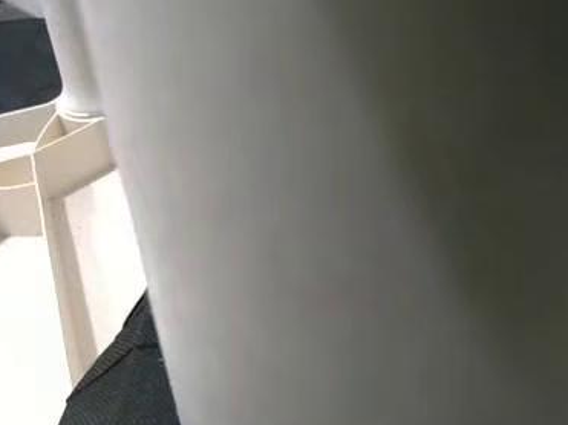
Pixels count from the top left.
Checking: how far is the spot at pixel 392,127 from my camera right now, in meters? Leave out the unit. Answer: 0.042
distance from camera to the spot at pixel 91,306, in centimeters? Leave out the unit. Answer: 26.2
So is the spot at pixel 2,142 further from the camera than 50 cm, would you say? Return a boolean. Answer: false
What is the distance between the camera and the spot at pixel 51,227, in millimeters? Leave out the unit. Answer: 295
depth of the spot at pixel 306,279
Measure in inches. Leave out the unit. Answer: 2.0
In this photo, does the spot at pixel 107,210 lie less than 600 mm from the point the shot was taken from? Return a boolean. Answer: true
